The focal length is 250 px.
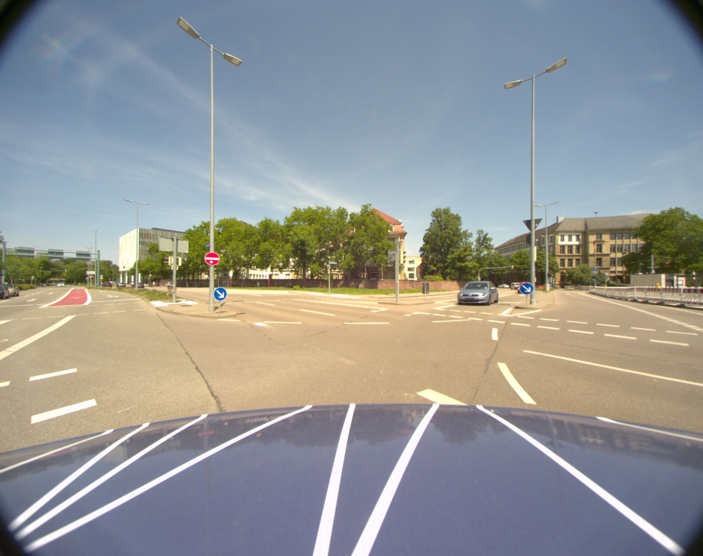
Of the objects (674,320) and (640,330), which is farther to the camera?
(674,320)

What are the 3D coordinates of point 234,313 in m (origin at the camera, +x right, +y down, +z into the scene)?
(-5.90, 1.64, 12.29)

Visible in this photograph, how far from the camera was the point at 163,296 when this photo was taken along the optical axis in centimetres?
2066

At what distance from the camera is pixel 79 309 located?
15.5 meters

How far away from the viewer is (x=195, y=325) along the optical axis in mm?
9378

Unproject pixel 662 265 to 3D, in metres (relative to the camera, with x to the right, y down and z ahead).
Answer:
(84.52, -4.03, 67.44)

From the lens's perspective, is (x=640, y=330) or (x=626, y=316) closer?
(x=640, y=330)

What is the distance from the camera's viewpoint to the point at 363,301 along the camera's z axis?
18.7 meters

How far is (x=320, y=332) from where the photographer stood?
25.2 feet

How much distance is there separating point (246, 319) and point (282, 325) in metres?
2.60

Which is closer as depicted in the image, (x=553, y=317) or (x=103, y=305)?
(x=553, y=317)

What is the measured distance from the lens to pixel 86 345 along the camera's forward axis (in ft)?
21.9

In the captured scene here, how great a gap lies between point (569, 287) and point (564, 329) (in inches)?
3475

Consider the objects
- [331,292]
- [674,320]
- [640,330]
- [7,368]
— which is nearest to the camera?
[7,368]

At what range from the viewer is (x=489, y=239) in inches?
2453

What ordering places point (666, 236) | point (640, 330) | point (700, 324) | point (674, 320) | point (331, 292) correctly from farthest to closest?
point (666, 236) → point (331, 292) → point (674, 320) → point (700, 324) → point (640, 330)

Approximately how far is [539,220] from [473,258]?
56.0 m

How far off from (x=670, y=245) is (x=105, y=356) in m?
98.9

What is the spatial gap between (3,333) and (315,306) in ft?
38.6

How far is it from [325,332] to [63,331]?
9.35 meters

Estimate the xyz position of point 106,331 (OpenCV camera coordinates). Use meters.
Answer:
(-8.47, 1.74, 8.50)

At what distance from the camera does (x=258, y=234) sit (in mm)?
57152

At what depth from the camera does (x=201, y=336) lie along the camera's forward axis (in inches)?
293
